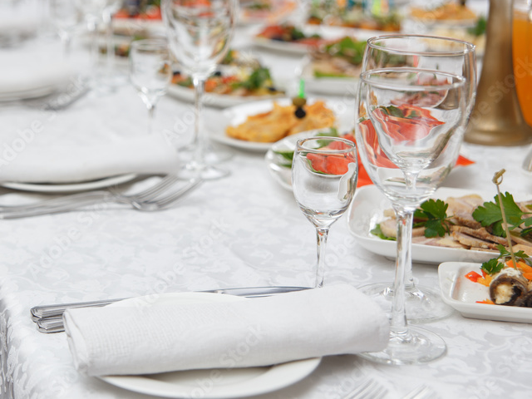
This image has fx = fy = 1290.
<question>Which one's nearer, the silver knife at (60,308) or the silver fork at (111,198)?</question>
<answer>The silver knife, I think.</answer>
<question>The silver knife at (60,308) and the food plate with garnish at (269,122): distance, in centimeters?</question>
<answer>39.2 cm</answer>
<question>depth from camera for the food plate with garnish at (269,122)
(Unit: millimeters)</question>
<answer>Maybe 1193 mm.</answer>
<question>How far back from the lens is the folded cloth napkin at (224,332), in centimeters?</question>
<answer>Close to 78.1 cm.</answer>
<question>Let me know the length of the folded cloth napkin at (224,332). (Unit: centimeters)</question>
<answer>19.4 cm end to end.</answer>
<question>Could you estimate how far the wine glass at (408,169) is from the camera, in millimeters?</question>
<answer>The wine glass at (408,169) sits about 813 mm away.</answer>
